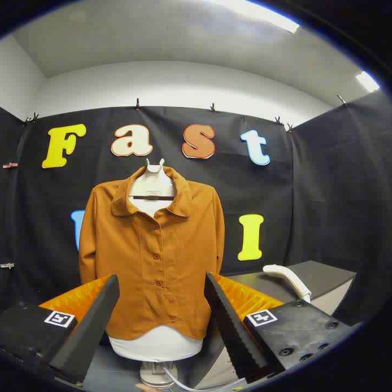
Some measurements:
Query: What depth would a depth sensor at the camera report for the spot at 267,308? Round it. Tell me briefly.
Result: About 8 centimetres from the camera.
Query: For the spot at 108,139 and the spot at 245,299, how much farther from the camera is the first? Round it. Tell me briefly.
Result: That's about 78 centimetres.
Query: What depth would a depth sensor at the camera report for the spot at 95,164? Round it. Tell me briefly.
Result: About 84 centimetres from the camera.
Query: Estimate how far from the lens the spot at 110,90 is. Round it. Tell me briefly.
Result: 98 centimetres.
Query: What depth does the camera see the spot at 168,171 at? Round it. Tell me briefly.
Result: I'd estimate 55 centimetres.
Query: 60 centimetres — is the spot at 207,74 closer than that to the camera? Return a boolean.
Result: False
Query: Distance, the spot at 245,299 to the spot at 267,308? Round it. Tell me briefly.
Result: Looks like 2 centimetres.
